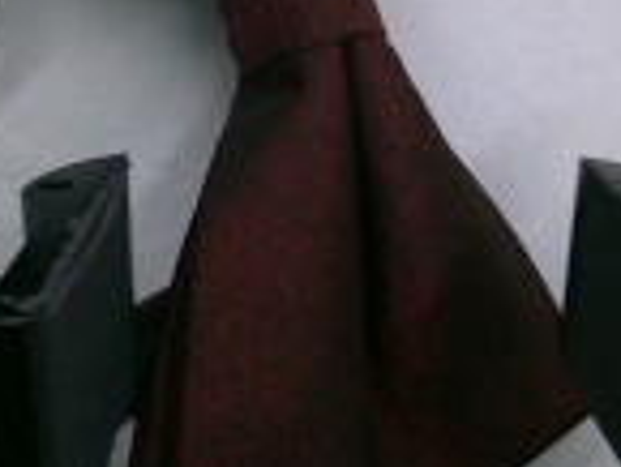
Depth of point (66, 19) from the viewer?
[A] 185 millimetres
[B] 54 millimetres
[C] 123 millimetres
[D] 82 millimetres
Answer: C
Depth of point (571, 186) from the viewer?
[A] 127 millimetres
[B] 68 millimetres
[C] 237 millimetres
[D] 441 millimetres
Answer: A
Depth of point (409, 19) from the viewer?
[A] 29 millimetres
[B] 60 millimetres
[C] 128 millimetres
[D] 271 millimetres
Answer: C
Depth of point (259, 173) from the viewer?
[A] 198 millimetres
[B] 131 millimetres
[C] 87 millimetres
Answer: C
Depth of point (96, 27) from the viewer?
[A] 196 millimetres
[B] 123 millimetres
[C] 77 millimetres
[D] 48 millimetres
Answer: B
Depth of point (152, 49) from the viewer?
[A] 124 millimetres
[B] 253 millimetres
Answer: A
